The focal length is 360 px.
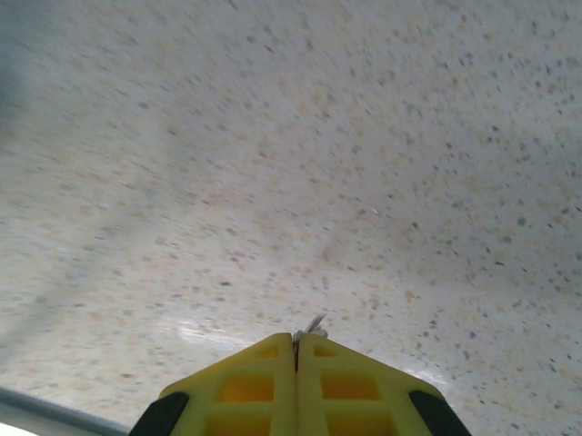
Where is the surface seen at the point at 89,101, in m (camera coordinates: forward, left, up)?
(0.209, 0.120, 0.071)

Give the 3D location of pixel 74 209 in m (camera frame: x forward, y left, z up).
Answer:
(0.213, 0.132, 0.007)

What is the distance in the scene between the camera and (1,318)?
0.228m

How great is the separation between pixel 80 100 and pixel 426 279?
0.719 feet

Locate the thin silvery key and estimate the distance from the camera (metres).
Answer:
(315, 323), 0.183 metres

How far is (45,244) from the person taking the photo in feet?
0.718

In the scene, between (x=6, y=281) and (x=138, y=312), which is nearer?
(x=138, y=312)

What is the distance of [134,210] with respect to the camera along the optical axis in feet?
0.671

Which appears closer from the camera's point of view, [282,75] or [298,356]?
[298,356]

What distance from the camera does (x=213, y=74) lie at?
0.191 metres

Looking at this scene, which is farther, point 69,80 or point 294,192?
point 69,80

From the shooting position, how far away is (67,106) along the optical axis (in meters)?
0.212

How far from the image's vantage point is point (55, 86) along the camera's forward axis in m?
0.213

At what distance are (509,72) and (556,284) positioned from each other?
0.099m

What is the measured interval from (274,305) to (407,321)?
0.068 meters

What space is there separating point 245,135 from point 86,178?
0.102m

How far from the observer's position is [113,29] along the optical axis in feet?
0.668

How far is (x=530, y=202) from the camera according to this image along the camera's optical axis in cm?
16.0
